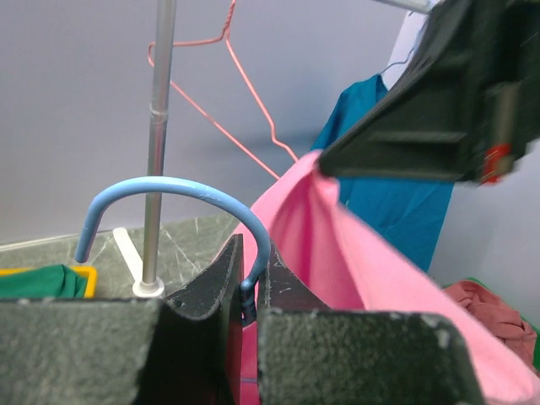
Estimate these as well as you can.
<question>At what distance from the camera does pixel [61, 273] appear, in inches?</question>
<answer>20.8 inches</answer>
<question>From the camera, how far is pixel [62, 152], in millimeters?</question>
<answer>617 millimeters</answer>
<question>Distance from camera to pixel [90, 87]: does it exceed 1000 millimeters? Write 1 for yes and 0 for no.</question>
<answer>0</answer>
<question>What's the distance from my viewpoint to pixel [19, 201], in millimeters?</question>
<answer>624 millimeters</answer>
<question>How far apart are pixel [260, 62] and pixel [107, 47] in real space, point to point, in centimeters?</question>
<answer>30.3 centimeters</answer>
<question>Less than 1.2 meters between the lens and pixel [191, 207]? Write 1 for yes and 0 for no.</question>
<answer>1</answer>
